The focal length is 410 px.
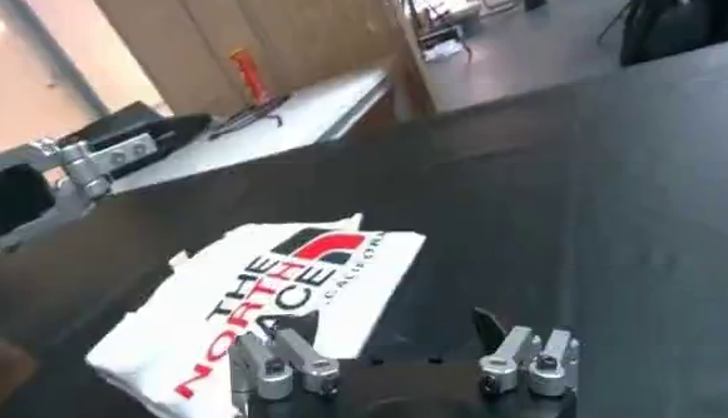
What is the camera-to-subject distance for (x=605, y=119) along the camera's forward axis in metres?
0.451

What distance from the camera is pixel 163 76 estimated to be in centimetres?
191.4

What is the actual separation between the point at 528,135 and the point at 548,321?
11.86 inches

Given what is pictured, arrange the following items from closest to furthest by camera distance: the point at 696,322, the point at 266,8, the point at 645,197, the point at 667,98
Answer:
the point at 696,322 → the point at 645,197 → the point at 667,98 → the point at 266,8

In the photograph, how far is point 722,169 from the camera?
12.11 inches

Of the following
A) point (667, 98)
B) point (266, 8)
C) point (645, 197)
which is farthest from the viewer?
point (266, 8)

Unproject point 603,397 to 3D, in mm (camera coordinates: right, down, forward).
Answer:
(126, 99, 206)

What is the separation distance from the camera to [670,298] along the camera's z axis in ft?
0.774

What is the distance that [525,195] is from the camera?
393mm

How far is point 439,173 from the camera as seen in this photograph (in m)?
0.514

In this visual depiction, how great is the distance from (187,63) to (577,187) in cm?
185.3

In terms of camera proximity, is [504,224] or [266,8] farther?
[266,8]

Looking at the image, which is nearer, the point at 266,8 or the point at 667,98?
the point at 667,98

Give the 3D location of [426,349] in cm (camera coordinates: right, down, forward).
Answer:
(4.4, 9.8, 28.0)

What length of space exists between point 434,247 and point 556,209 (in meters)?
0.114

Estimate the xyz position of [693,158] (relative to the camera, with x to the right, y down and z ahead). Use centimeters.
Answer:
(27.8, -4.3, 33.3)

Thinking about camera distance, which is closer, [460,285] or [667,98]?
[460,285]

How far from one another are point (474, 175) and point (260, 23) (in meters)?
1.408

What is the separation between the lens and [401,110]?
4.349 feet

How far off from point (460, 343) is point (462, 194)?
20.8 centimetres

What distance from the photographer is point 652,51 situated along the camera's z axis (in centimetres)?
134.6

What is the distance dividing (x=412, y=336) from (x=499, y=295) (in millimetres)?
70

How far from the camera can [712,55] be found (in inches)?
18.48
